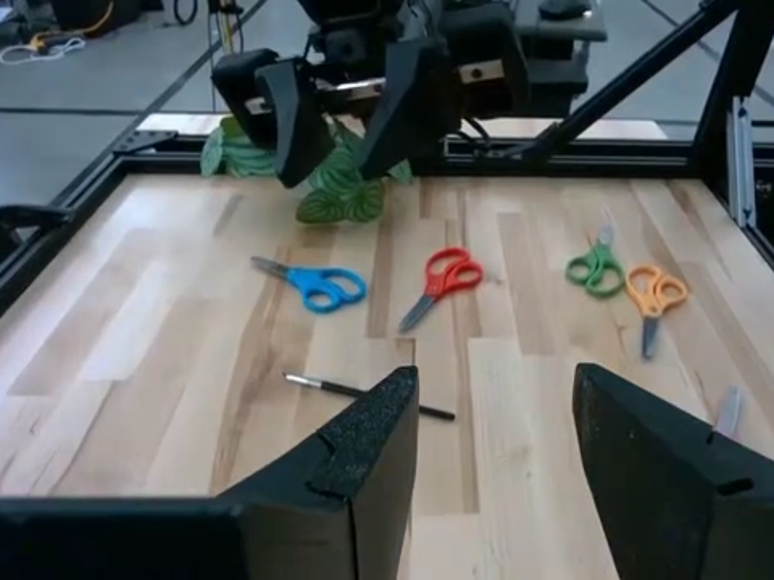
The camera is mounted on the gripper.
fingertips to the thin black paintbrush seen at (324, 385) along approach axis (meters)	0.255
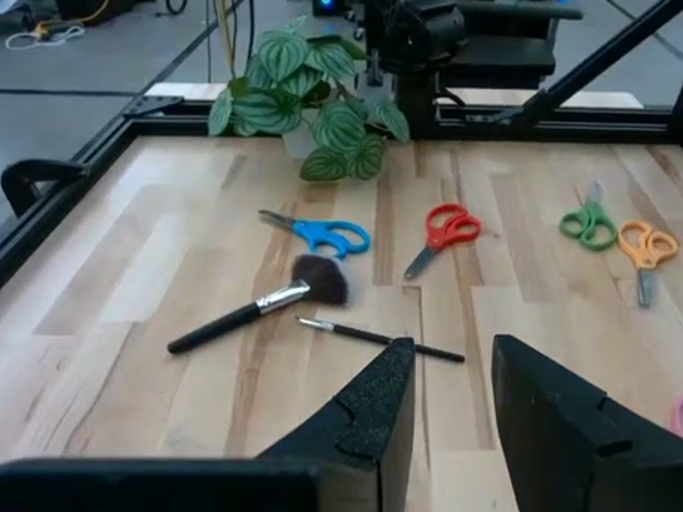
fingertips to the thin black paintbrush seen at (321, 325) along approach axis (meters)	0.249
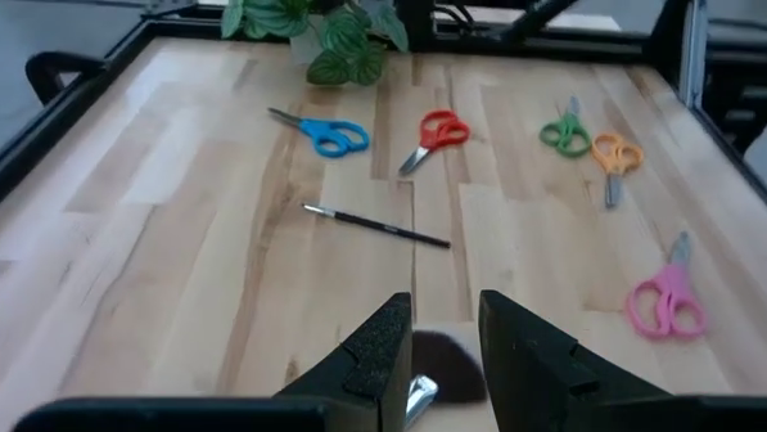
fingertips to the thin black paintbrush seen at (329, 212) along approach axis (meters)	0.260
